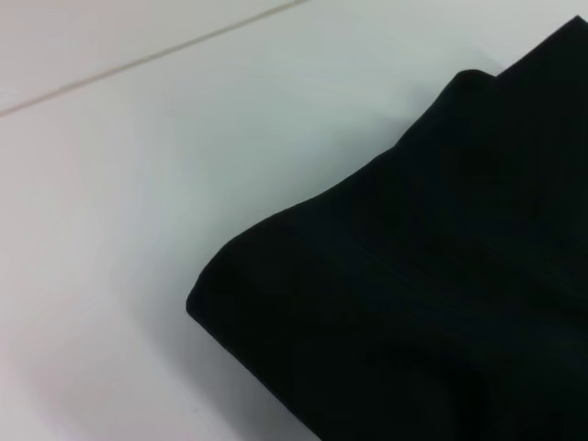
At what distance from the camera does the point at (382, 77) appear? Use a full sentence. The camera is separated from the point at (382, 77) by 37.1 cm.
From the camera, how far is the point at (316, 174)? Use a full sentence. The point at (316, 174) is at a depth of 31.2 cm.
Find the distance between the point at (120, 356) and the camera. Use a full sentence. In camera coordinates, the point at (120, 356) has a depth of 23.5 cm.
Quick check: how far is the point at (276, 49) from the point at (120, 356)? Use a full sentence. As the crow flies, the point at (276, 49) to the point at (120, 356) is 22.5 cm.
Which has the larger depth value, the point at (330, 97) or the point at (28, 166)? Use a full sentence. Comparing the point at (28, 166) and the point at (330, 97), the more distant object is the point at (330, 97).
distance camera the point at (276, 49)
Use a full sentence. From the lens, the point at (276, 49) is about 36.8 cm away.
does the camera sit more than 10 cm from the point at (183, 380)
Write 1 for yes and 0 for no. 1
What's the straight distance from the point at (28, 166) over to the point at (330, 97)? Use a full sentence. The point at (28, 166) and the point at (330, 97) are 17.8 cm apart.
